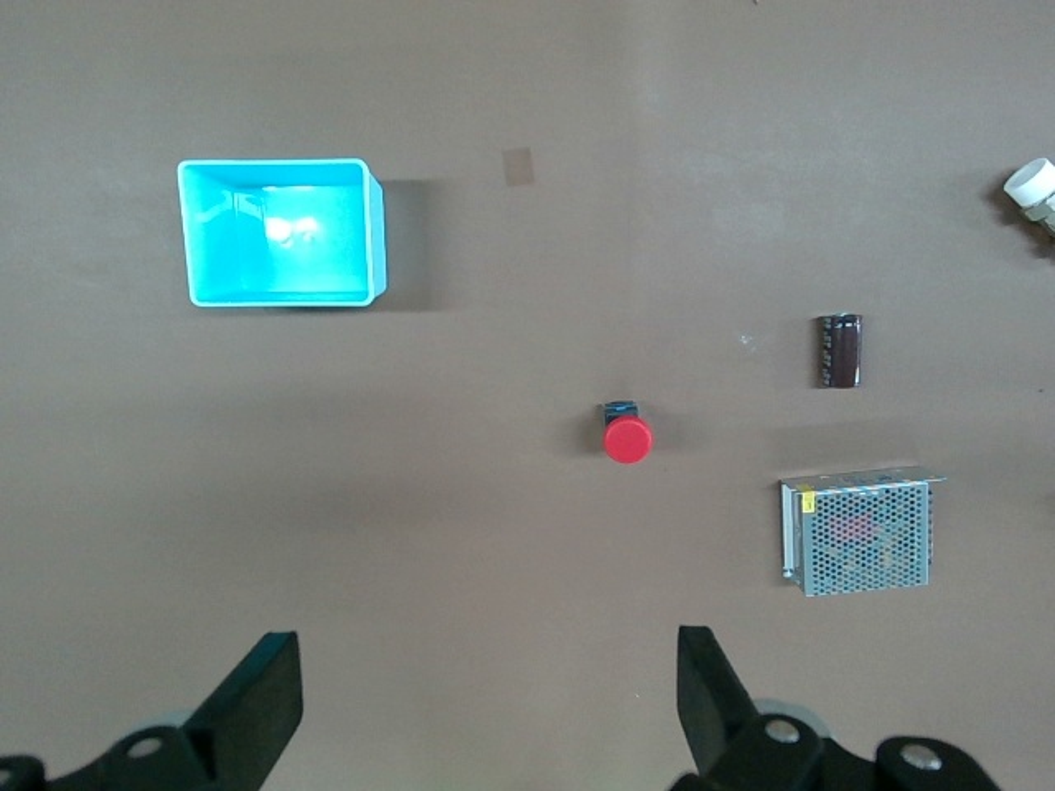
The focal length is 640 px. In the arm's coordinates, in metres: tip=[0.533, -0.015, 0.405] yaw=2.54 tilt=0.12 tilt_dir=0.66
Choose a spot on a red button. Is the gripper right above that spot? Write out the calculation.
Red button: pixel (625, 439)
Spot straight below the gripper: (537, 379)
Gap right in the picture: about 0.070 m
Gap up in the picture: about -0.037 m
Picture right, in the arm's axes = (cos(yaw), sin(yaw)) = (cos(2.54), sin(2.54)) = (-0.824, 0.566)
Picture up, in the arm's axes = (-sin(yaw), cos(yaw)) = (-0.566, -0.824)
Move = gap right * picture right + gap up * picture up = 0.070 * (-0.824, 0.566) + (-0.037) * (-0.566, -0.824) = (-0.037, 0.070) m
Target = tip + move = (0.533, -0.015) + (-0.037, 0.070) = (0.496, 0.055) m
Distance to move = sqrt((-0.037)^2 + 0.070^2) = 0.079 m
Lined up (within 0.02 m)? 0.079 >= 0.02, so no
